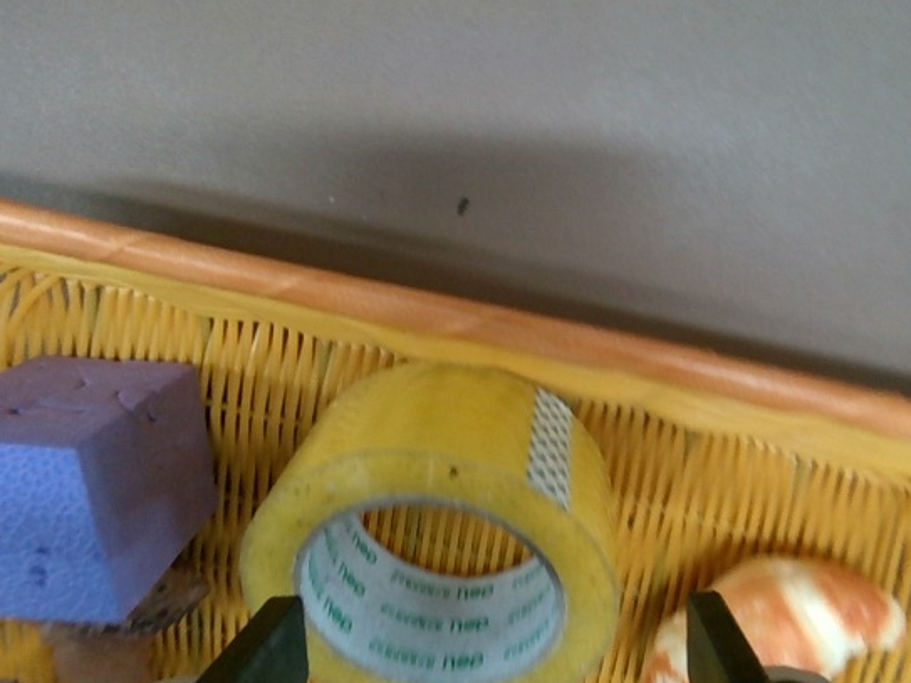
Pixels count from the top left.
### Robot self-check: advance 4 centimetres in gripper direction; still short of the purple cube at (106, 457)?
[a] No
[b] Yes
[a]

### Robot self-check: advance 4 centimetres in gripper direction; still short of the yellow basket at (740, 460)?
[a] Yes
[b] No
[a]

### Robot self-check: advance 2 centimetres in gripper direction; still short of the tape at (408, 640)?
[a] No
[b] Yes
[b]

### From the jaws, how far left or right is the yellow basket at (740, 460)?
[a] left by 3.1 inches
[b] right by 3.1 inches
[b]

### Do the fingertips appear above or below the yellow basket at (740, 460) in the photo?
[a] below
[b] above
[a]

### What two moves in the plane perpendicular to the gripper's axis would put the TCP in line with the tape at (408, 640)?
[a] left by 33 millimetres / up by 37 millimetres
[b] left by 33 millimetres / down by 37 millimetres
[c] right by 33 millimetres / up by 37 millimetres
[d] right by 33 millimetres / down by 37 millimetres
[b]

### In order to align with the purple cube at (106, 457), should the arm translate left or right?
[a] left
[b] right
[a]

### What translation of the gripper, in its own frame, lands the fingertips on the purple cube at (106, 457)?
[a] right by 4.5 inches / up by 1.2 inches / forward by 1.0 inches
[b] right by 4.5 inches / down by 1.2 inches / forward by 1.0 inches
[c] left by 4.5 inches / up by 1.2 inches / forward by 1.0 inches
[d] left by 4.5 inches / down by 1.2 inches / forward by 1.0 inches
[c]

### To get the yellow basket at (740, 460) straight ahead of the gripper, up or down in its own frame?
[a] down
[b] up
[b]

